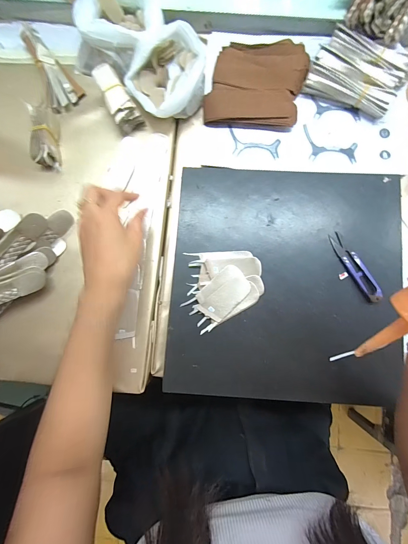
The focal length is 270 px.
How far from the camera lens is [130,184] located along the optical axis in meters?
0.39

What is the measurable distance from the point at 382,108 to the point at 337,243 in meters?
0.21

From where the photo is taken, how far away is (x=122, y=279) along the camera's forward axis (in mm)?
286

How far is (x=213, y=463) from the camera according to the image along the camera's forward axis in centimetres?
35.1

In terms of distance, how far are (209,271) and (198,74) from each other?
0.888 ft

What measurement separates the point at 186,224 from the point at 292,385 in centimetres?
24.9

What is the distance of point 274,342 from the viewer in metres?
0.35

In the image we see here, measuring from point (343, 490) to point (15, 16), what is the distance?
87.6cm

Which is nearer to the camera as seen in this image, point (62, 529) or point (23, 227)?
point (62, 529)

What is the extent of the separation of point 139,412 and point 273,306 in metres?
0.28

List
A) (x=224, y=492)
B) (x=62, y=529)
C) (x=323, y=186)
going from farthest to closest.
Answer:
1. (x=323, y=186)
2. (x=224, y=492)
3. (x=62, y=529)

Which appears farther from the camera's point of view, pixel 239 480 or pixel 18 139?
pixel 18 139

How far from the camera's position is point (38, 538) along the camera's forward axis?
0.699 ft

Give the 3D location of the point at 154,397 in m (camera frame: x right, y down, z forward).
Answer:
(-0.083, 0.210, 0.447)

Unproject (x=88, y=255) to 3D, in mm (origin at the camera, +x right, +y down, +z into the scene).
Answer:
(-121, -17, 278)

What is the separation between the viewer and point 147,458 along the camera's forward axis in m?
0.38

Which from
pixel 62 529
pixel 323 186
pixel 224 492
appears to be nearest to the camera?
pixel 62 529

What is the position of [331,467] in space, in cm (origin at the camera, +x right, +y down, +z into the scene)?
(19.5, 29.7, 40.7)

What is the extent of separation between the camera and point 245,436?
0.37 meters

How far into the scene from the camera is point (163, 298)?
381 millimetres

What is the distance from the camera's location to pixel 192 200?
37.0 cm

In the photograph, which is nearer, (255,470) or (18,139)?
(255,470)

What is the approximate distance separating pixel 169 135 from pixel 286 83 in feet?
0.61
